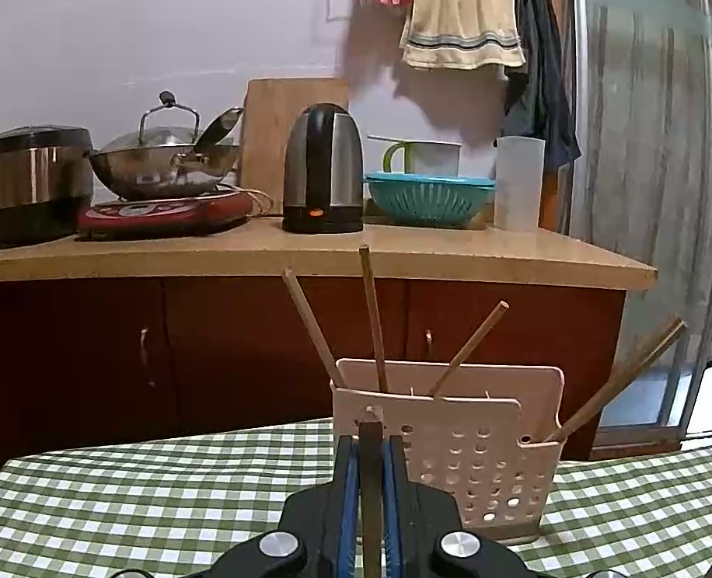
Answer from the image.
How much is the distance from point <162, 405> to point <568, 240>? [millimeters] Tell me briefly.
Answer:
In the real scene, point <162, 405> and point <568, 240> are separated by 848 mm, point to point.
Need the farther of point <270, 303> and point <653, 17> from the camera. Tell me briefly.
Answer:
Measured from the camera, the farther of point <270, 303> and point <653, 17> is point <653, 17>.
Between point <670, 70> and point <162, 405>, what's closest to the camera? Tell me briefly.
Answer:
Between point <670, 70> and point <162, 405>, the lens is nearest to point <162, 405>.
